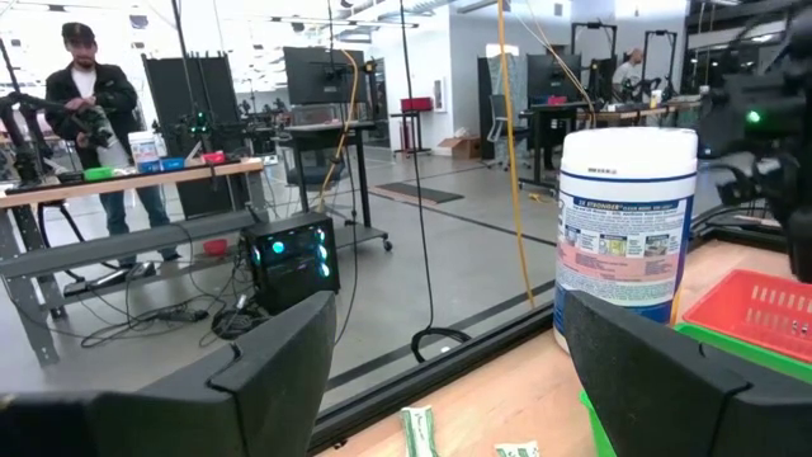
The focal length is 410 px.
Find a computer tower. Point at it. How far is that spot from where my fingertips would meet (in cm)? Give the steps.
Where the fingertips would meet: pixel (447, 304), depth ≈ 11.0 cm
Computer tower: pixel (288, 245), depth ≈ 192.3 cm
Ahead = object depth - fingertip depth = 192.3 - 11.0 = 181.3 cm
Right of the fingertips ≈ -57.6 cm
Down from the fingertips ≈ 4.2 cm
Distance = sqrt(ahead^2 + right^2 + down^2) = sqrt(181.3^2 + (-57.6)^2 + 4.2^2) = 190.3 cm
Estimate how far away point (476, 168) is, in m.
4.688
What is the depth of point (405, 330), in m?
1.749
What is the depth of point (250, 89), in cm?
402.5
